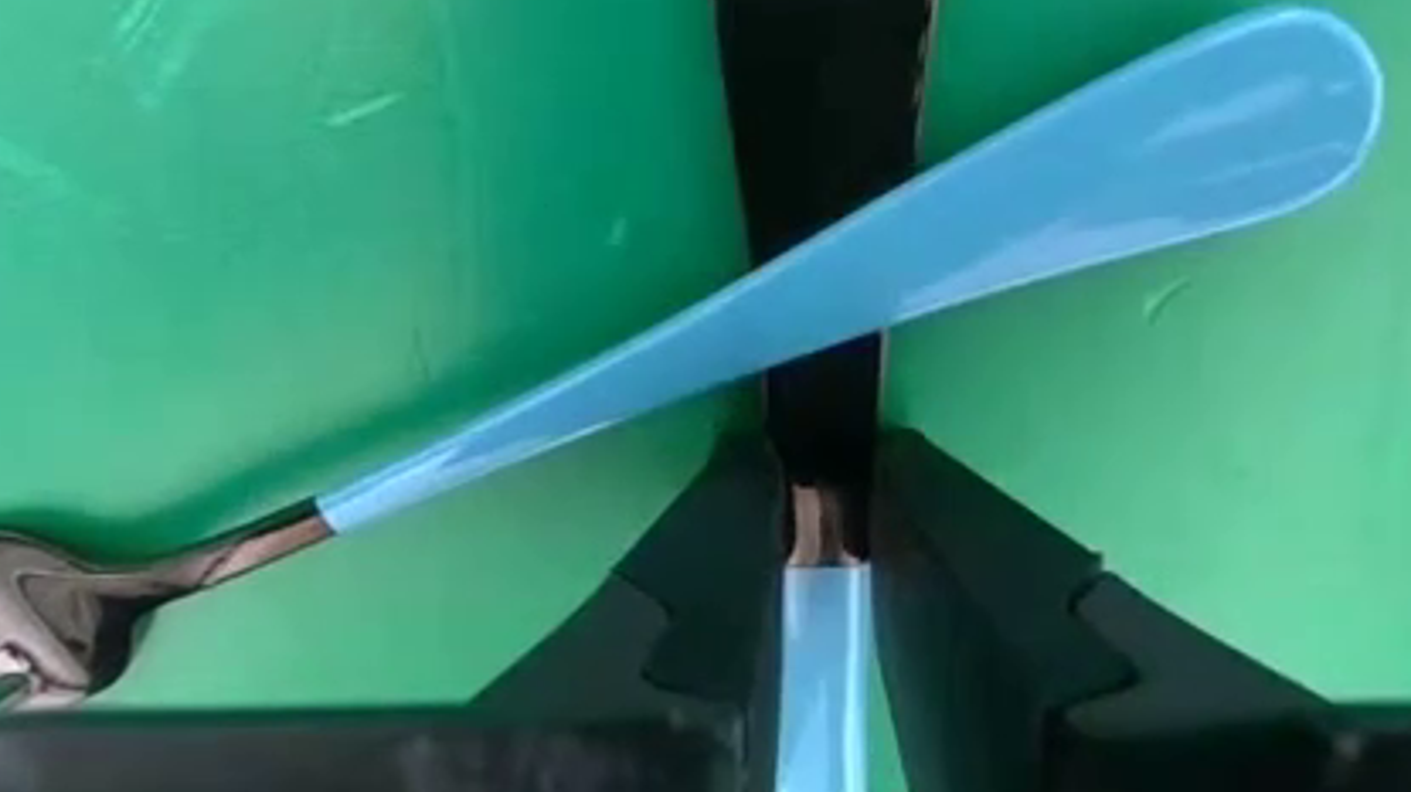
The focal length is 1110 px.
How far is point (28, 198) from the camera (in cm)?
8.2
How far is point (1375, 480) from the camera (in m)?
0.10
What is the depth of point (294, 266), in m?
0.08
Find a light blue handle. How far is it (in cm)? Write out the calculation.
Position in the image: (1208, 137)
Opposite edges: (336, 525), (1373, 64)
Size in the image = √((1373 - 336)² + (525 - 64)²) = 1135 px
Physical size ≈ 9.0 cm
Depth = focal length · physical size / size in the image = 1110 · 9.0 / 1135 = 8.8 cm
